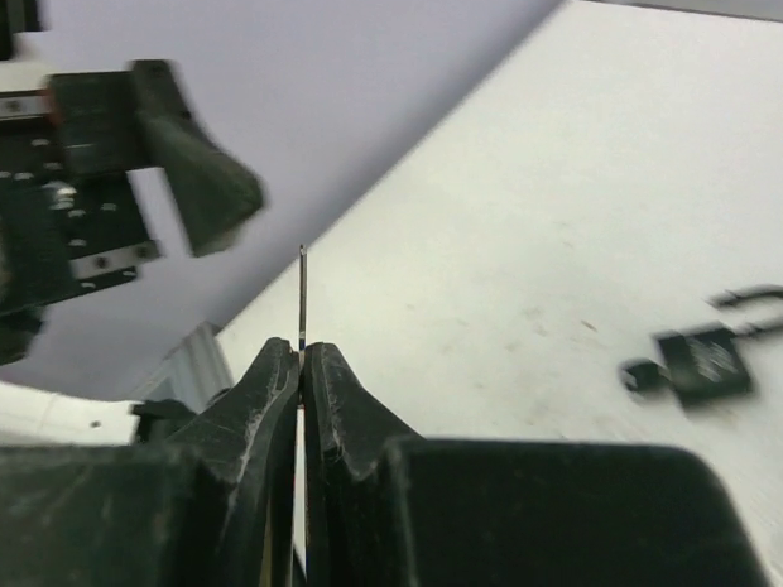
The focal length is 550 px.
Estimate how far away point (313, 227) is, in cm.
84.1
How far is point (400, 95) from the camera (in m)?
0.782
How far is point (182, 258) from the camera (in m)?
0.793
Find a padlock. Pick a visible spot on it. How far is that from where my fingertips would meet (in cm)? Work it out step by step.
Where the fingertips would meet: at (300, 350), depth: about 14.9 cm
Padlock: at (704, 373), depth: about 38.4 cm
Forward = object depth - fingertip depth = 38.4 - 14.9 = 23.5 cm
Right of the fingertips: about 28.1 cm
Down from the fingertips: about 4.5 cm
Straight-line distance = sqrt(forward^2 + right^2 + down^2) = sqrt(23.5^2 + 28.1^2 + 4.5^2) = 36.9 cm
